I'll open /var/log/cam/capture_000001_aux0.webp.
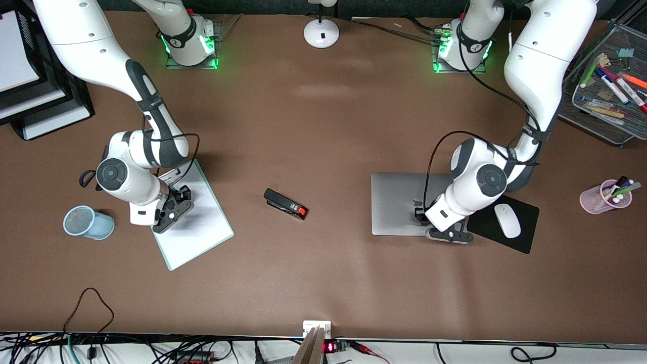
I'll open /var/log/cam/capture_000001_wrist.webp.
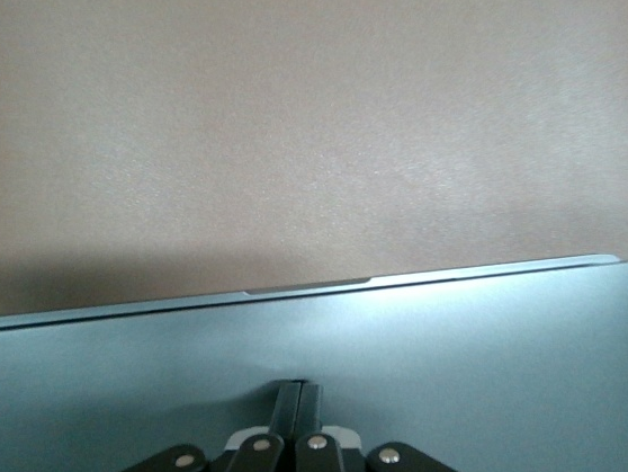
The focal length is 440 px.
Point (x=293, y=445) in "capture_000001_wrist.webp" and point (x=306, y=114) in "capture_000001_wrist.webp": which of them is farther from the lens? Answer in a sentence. Point (x=306, y=114) in "capture_000001_wrist.webp" is further away.
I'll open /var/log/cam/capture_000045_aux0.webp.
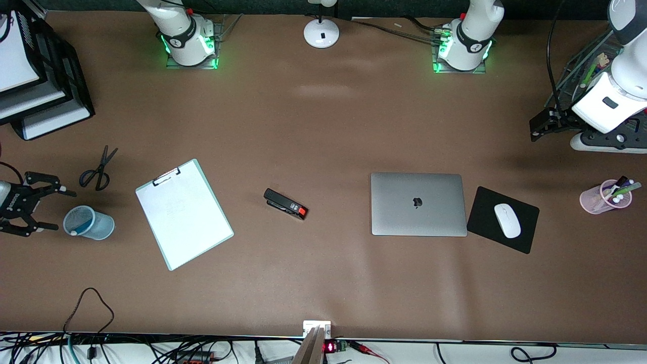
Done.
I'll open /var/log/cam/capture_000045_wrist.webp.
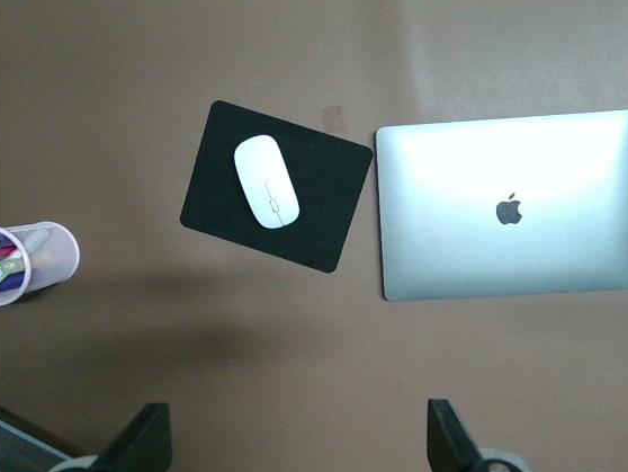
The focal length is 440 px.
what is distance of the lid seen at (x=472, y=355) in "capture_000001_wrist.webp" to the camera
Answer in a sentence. The depth is 6.9 in.
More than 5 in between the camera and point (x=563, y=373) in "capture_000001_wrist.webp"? yes
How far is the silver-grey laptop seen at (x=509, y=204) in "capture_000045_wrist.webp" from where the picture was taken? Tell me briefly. Maybe 20.1 in.
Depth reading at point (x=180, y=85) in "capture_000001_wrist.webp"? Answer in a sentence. It's 7.2 in away.
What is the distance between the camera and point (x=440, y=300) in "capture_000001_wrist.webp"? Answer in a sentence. Its depth is about 6.8 in.
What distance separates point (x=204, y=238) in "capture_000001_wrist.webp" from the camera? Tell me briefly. Depth: 7.3 in.
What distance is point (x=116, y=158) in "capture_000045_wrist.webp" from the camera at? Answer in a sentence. I'd estimate 21.8 in.
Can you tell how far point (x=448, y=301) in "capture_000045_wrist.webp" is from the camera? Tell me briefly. 21.0 in.
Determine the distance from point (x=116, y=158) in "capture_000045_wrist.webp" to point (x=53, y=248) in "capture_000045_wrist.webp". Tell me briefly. Looks like 5.2 in.
